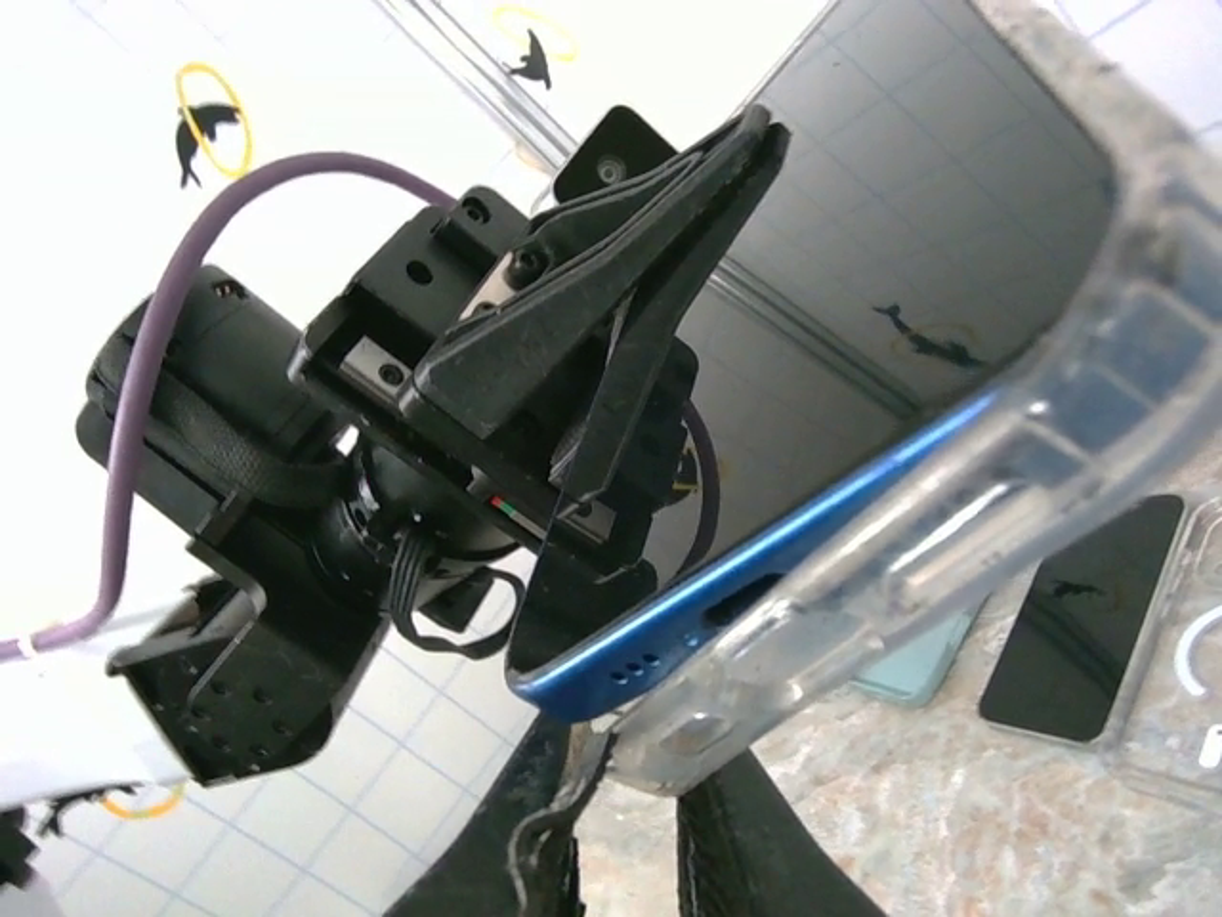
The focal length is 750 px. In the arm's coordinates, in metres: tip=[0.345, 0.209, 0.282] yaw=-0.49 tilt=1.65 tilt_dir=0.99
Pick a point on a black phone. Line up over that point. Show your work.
Black phone: pixel (1089, 619)
Going straight down, the gripper lands: below the picture
Offset right in the picture ≈ 0.063 m
Offset up in the picture ≈ 0.254 m
Picture right, in the arm's axes = (cos(yaw), sin(yaw)) = (cos(-0.49), sin(-0.49)) = (0.882, -0.471)
Picture up, in the arm's axes = (-sin(yaw), cos(yaw)) = (0.471, 0.882)
Move = offset right × picture right + offset up × picture up = 0.063 × (0.882, -0.471) + 0.254 × (0.471, 0.882) = (0.175, 0.194) m
Goal = tip + move = (0.345, 0.209) + (0.175, 0.194) = (0.520, 0.403) m
Length of the move = √(0.175² + 0.194²) = 0.261 m
Lined up to begin with (within 0.02 m)? 0.261 ≥ 0.02, so no
